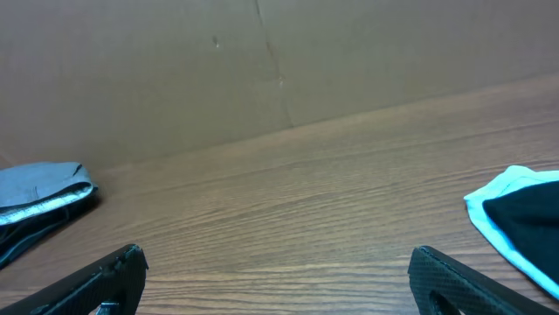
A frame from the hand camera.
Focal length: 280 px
From the lens, the black garment near <522, 211> is about 0.262 m away.
The horizontal offset in the image from the tool tip to the black garment near <522, 211> is 0.229 m to the right.
